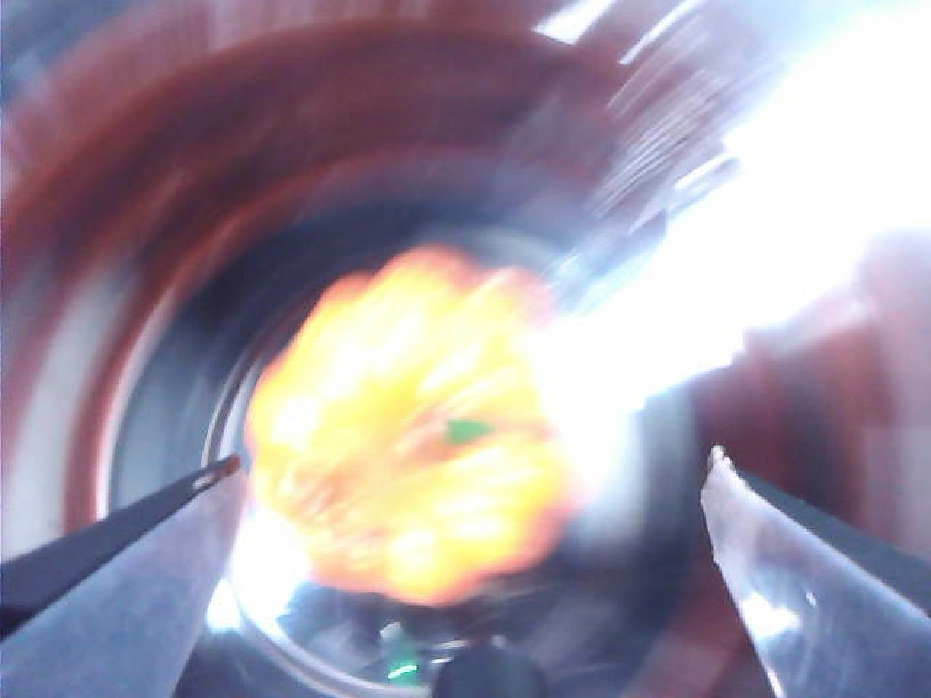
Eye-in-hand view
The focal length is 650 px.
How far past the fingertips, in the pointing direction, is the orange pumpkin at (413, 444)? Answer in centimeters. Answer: About 0.5 centimeters, forward only.
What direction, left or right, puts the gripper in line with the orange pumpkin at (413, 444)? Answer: From what I can see, left.
